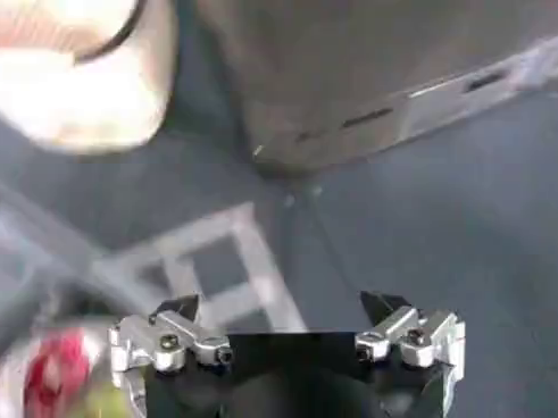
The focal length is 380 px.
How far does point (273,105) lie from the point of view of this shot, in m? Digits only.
0.470
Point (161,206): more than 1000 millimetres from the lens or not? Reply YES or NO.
NO.
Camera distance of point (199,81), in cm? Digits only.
76.1
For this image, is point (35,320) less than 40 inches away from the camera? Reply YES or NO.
YES.
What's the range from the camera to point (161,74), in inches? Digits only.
26.4
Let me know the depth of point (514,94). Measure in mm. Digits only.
657
